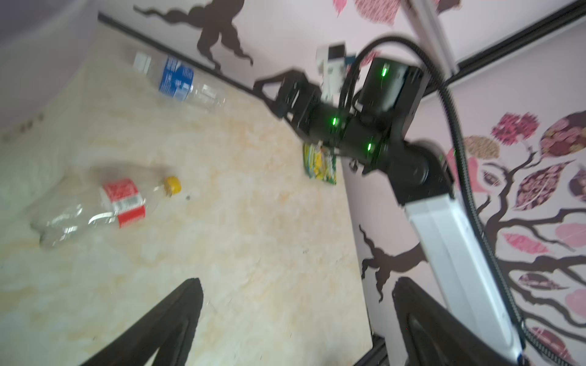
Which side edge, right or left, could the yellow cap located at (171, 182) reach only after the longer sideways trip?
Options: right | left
right
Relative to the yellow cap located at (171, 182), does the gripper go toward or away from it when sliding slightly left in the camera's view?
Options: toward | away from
toward
